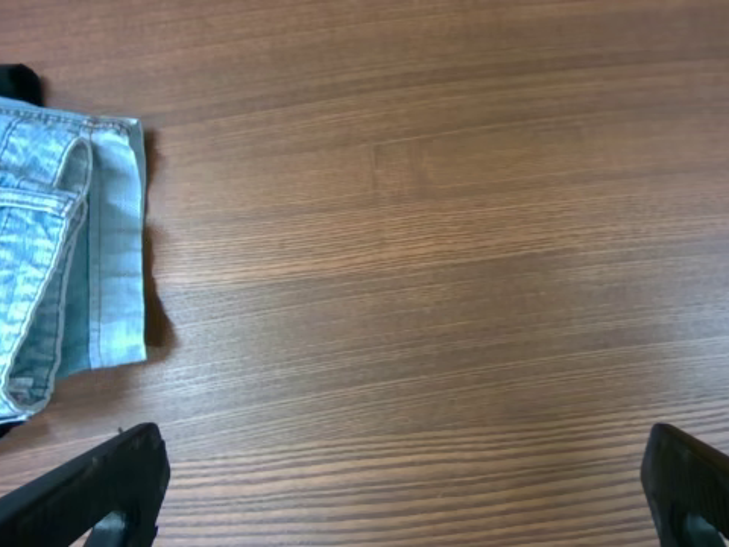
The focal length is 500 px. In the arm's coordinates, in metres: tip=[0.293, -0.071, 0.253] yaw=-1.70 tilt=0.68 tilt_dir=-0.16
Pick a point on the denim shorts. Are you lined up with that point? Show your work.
Denim shorts: pixel (32, 169)
Spot straight below the gripper: (397, 402)
Offset right in the picture ≈ -0.243 m
Offset up in the picture ≈ 0.149 m
Picture right, in the arm's axes = (cos(yaw), sin(yaw)) = (cos(-1.70), sin(-1.70)) = (-0.129, -0.992)
Picture up, in the arm's axes = (-sin(yaw), cos(yaw)) = (0.992, -0.129)
Move = offset right * picture right + offset up * picture up = -0.243 * (-0.129, -0.992) + 0.149 * (0.992, -0.129) = (0.179, 0.222) m
Goal = tip + move = (0.293, -0.071) + (0.179, 0.222) = (0.472, 0.151) m
Distance to move = sqrt(0.179^2 + 0.222^2) = 0.285 m
Lined up (within 0.02 m)? 0.285 >= 0.02, so no
